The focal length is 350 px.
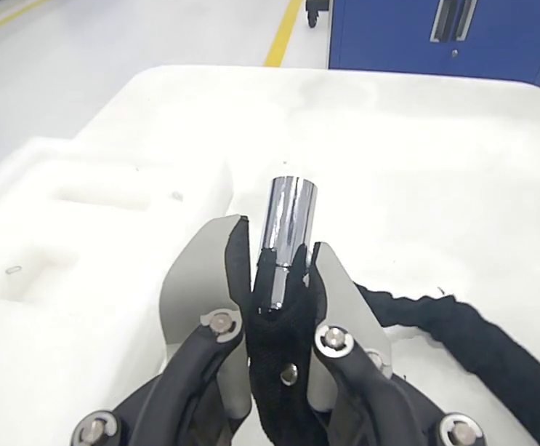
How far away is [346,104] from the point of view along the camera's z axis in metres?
0.46

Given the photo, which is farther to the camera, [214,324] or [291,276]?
[291,276]

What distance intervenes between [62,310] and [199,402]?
183mm

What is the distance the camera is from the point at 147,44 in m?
2.33

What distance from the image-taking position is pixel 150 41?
238.6 centimetres

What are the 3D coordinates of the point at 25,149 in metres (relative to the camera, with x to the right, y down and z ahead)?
(-0.235, -0.071, 0.339)

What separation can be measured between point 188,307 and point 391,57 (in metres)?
1.08

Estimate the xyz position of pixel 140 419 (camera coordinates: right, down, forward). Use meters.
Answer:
(-0.027, 0.041, 0.069)

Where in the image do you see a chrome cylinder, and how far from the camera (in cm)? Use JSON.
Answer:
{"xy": [288, 211], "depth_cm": 13.4}

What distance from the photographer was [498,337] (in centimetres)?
20.9

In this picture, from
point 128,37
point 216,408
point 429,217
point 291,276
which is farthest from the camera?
point 128,37

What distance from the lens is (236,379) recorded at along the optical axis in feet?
0.29

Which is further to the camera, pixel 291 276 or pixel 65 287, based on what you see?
pixel 65 287

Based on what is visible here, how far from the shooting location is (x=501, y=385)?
0.640ft

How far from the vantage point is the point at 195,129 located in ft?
1.41

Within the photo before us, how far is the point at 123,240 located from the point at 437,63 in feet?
3.41

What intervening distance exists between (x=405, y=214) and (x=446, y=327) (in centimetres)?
12.0

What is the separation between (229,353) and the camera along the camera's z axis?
0.274 ft
